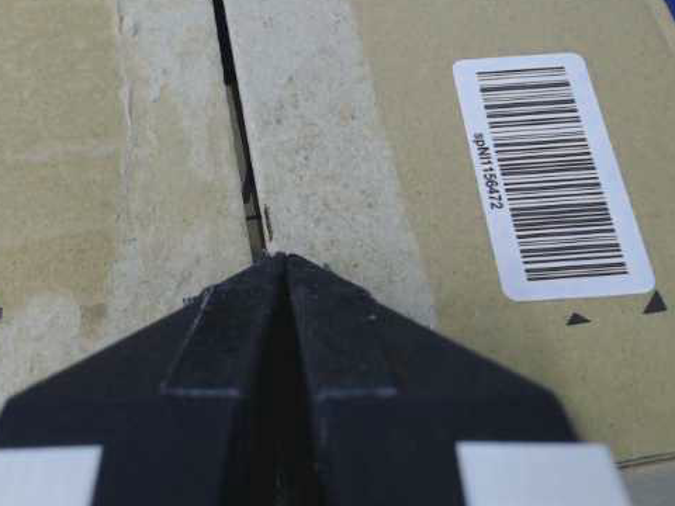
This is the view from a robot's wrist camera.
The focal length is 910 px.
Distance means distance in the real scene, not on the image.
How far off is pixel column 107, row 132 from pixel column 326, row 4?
Approx. 55 mm.
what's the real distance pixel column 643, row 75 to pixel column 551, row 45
Approx. 19 mm.
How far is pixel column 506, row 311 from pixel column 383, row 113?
Approx. 47 mm.
